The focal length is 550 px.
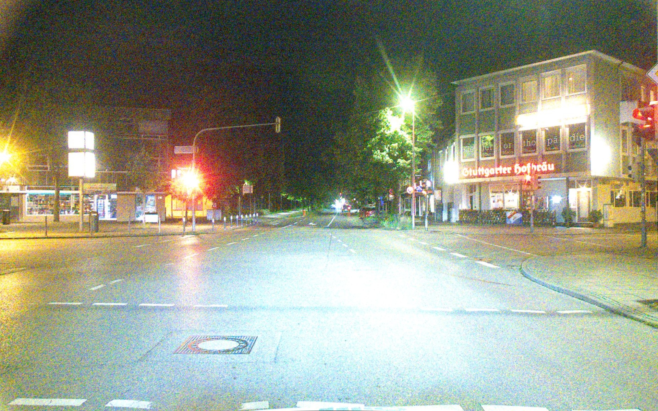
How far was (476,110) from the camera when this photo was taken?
39578 millimetres

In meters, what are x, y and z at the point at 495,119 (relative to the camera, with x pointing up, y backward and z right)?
(5.50, -38.48, 11.19)

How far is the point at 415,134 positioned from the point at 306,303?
33592 millimetres

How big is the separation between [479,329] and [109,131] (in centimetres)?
4562

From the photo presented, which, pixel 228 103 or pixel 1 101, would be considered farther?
pixel 228 103

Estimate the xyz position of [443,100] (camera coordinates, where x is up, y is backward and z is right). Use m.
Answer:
(7.00, -40.01, 7.91)

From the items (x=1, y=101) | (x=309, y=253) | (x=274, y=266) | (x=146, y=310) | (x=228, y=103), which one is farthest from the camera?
(x=228, y=103)

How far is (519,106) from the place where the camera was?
37.1 metres

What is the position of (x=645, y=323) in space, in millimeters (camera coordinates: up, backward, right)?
(-1568, -7477, 4200)

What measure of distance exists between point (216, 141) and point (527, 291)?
173 feet

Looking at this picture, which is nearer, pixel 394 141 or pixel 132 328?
pixel 132 328

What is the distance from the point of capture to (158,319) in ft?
24.3

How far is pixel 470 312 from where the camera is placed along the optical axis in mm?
8194

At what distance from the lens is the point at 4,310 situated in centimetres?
800

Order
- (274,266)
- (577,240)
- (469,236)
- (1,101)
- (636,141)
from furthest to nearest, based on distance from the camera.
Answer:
1. (1,101)
2. (636,141)
3. (469,236)
4. (577,240)
5. (274,266)

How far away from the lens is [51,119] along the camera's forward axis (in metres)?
49.5

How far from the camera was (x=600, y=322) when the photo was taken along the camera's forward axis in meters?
7.54

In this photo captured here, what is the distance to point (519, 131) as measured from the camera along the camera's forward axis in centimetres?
3704

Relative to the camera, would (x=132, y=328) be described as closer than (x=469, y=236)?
Yes

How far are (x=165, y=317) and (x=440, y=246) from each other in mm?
15901

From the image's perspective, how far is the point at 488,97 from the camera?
3945cm

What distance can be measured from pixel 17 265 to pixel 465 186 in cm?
3743

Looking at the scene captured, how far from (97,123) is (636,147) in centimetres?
4015
